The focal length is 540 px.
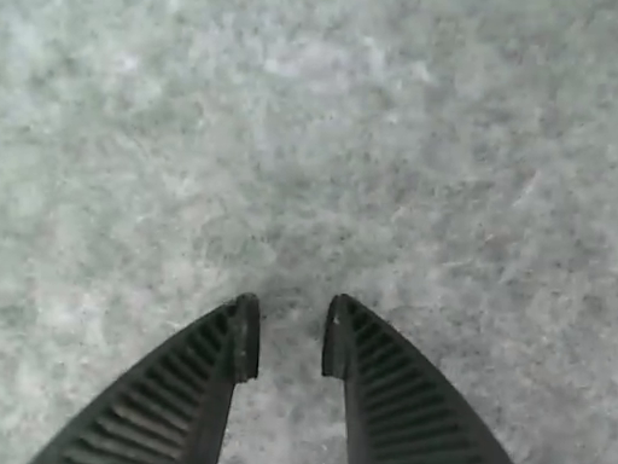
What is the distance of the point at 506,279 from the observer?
0.419 ft

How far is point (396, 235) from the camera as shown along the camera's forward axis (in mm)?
123

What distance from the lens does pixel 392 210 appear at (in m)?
0.121

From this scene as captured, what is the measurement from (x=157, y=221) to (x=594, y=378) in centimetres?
11.2

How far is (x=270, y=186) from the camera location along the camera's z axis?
0.386 ft

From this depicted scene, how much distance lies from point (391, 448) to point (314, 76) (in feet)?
0.238

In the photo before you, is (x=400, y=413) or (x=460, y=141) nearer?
(x=400, y=413)

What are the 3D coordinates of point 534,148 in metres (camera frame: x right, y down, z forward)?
(0.050, -0.019, 0.121)

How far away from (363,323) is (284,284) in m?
0.020

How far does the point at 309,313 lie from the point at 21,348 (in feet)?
0.212

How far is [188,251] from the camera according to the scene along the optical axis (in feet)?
0.392

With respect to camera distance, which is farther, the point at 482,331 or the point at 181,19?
the point at 482,331

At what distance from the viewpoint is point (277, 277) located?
0.123m

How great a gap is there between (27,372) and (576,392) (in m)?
0.131

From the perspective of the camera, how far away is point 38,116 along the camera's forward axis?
110 millimetres

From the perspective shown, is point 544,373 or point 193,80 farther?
point 544,373

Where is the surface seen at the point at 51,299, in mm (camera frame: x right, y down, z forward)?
(-56, 15, 119)

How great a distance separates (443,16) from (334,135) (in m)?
0.033

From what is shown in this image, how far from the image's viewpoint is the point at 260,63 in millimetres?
112

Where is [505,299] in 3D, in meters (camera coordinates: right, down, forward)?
(0.046, 0.016, 0.129)

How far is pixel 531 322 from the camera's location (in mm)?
131
